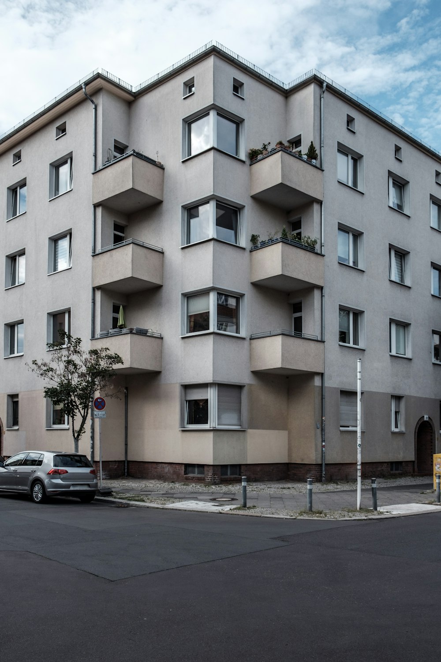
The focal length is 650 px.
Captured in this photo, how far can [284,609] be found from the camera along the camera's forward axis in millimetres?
6543

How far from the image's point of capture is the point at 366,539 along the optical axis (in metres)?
11.2

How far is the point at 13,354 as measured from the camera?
98.0 ft

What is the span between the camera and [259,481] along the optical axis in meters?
23.0

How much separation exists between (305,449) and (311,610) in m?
17.2

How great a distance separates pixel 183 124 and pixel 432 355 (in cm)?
1547

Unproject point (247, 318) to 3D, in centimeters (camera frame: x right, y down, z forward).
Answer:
(95, -43, 2312)

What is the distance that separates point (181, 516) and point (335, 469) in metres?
11.0

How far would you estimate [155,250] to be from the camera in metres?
23.8

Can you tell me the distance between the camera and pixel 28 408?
27.7 m

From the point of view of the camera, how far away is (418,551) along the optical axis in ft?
32.8

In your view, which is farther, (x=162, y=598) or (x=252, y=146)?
(x=252, y=146)

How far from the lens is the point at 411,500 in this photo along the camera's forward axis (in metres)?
17.8

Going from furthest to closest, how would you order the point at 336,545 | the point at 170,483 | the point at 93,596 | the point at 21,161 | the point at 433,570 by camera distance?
the point at 21,161 > the point at 170,483 > the point at 336,545 > the point at 433,570 > the point at 93,596

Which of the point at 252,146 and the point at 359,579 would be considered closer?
the point at 359,579

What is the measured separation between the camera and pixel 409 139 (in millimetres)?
30141

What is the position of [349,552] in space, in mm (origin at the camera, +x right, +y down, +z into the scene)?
(1963, 3366, 9875)

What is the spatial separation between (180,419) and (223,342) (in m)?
3.11

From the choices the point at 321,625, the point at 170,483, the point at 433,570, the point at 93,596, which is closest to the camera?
the point at 321,625

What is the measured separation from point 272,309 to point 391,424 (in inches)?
300

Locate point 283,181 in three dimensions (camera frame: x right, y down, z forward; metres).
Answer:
(2.24, -5.30, 22.95)

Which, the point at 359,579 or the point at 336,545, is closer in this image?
the point at 359,579

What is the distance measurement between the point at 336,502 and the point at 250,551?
300 inches
